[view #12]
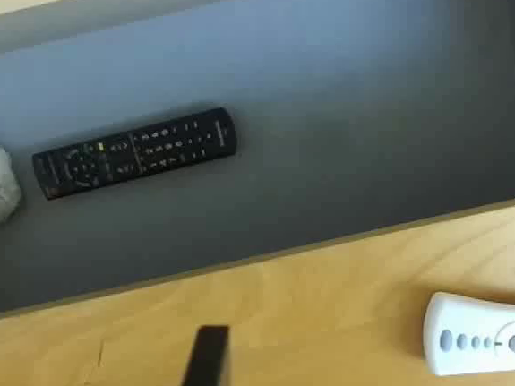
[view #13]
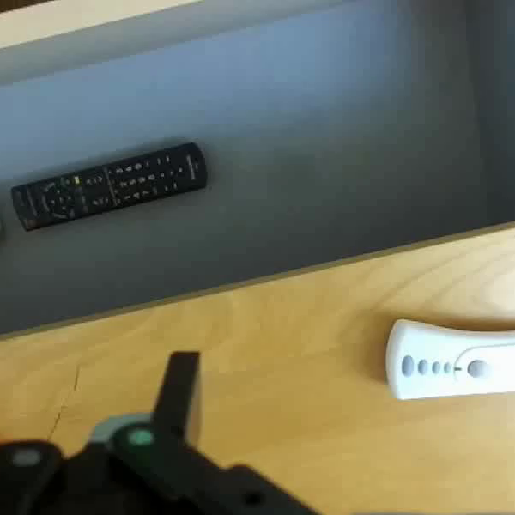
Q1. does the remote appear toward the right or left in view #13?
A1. Left.

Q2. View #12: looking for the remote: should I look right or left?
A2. Left.

